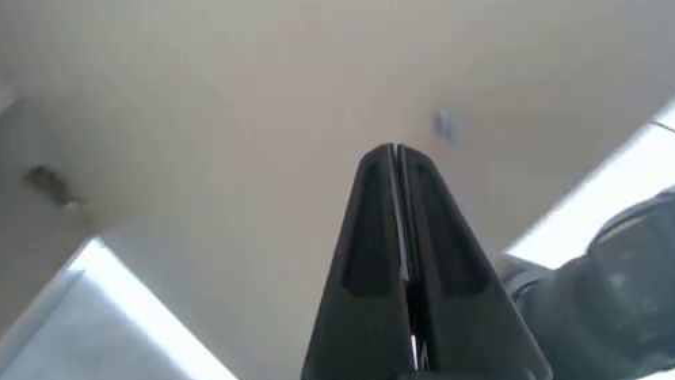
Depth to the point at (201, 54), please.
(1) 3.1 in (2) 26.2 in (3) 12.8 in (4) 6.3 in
3
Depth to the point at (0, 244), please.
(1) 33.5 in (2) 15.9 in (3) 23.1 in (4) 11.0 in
3
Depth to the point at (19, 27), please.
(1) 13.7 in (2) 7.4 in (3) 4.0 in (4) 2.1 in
1
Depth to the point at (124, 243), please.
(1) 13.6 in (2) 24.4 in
2
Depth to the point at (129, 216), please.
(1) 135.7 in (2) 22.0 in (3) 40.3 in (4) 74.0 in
2
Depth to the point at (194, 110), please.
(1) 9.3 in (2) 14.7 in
2
